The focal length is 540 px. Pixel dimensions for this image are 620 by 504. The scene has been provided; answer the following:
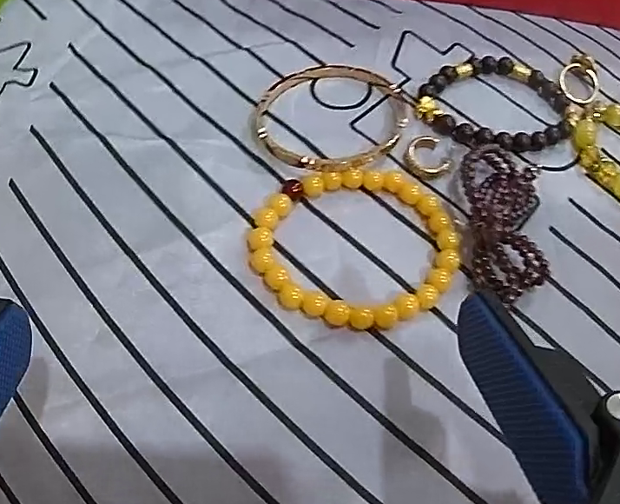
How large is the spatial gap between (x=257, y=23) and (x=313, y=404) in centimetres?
17.0

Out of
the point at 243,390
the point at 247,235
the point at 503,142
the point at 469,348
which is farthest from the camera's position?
the point at 503,142

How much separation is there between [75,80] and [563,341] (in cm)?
21.1

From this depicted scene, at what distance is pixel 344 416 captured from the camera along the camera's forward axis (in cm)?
14.6

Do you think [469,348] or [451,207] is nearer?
[469,348]

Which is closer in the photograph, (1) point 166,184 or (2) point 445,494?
(2) point 445,494

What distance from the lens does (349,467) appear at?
5.45 inches

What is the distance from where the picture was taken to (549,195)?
0.190m

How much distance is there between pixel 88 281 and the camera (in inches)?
6.20

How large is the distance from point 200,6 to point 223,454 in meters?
0.197

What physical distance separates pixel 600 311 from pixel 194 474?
0.139 meters

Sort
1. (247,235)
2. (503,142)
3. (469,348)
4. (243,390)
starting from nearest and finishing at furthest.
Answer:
(469,348), (243,390), (247,235), (503,142)

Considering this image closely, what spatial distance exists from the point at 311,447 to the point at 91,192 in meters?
0.111

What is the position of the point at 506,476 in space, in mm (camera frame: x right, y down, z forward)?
(57, 67, 138)

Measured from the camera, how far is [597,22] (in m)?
0.248

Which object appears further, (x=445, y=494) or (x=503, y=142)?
(x=503, y=142)

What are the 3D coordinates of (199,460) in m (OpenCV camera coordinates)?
(-0.028, 0.058, 0.135)

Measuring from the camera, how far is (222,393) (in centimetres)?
14.6

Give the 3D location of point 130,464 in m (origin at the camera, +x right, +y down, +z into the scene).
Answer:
(-0.046, 0.060, 0.132)

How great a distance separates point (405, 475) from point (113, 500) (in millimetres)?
77

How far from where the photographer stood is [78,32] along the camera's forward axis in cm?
21.4

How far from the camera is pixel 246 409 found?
5.67 inches

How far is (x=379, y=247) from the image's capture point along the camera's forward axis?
175 millimetres
